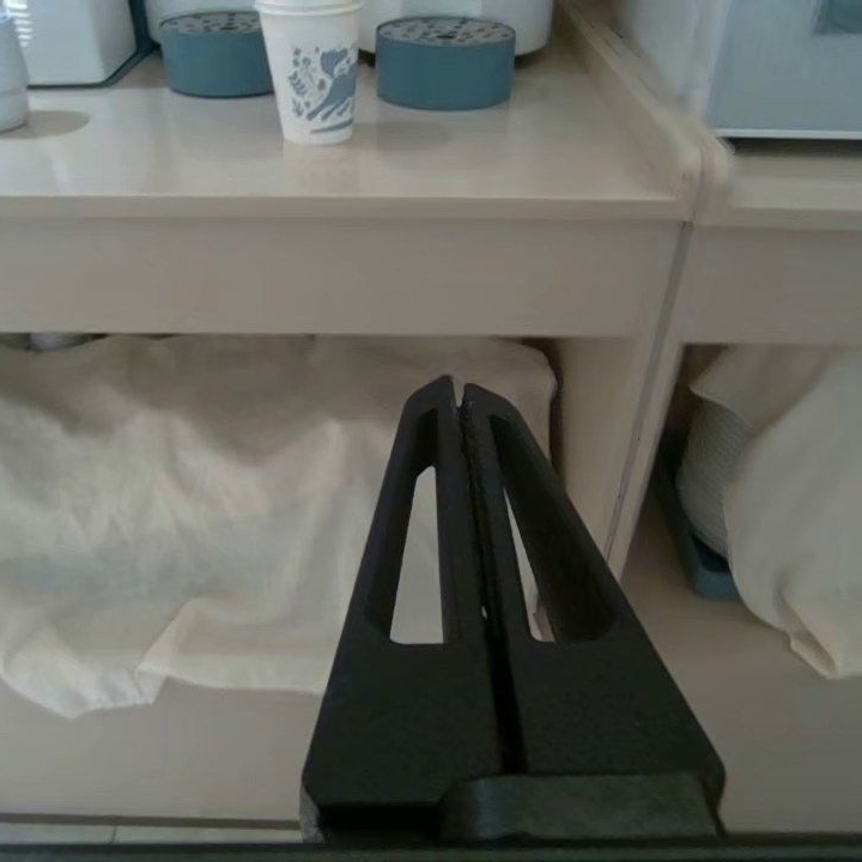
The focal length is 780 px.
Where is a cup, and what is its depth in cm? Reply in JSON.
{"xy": [309, 73], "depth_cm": 53.5}
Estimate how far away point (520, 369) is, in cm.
82.4
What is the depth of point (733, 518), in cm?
78.5
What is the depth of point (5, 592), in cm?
81.0
